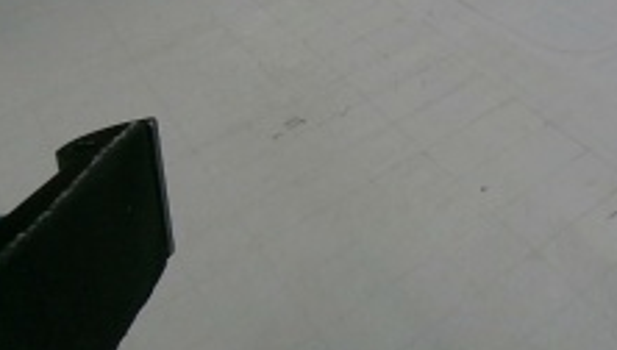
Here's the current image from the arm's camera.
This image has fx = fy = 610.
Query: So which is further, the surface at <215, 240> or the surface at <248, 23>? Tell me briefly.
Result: the surface at <248, 23>
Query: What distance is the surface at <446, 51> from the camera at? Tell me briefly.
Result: 270 mm, roughly.
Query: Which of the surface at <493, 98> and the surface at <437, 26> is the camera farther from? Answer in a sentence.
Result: The more distant is the surface at <437, 26>.
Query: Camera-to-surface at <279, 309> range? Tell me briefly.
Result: 196 mm, roughly.
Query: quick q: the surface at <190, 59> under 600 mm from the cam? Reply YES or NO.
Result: YES.
